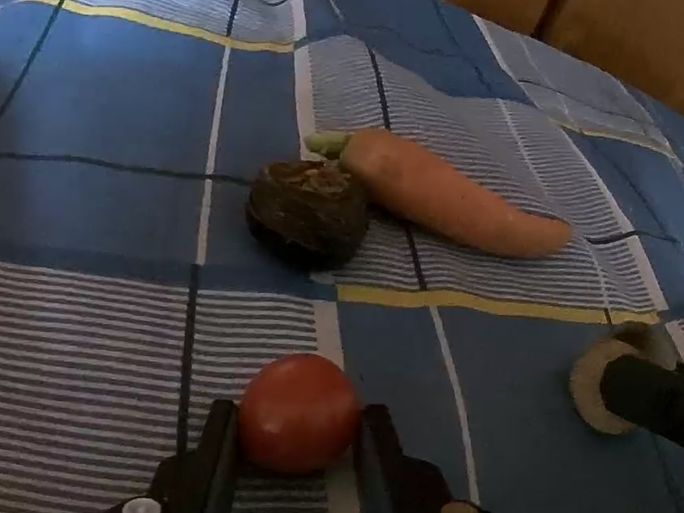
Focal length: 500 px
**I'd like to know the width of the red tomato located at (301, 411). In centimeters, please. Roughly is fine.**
3 cm

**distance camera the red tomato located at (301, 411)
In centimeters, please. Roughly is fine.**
11 cm

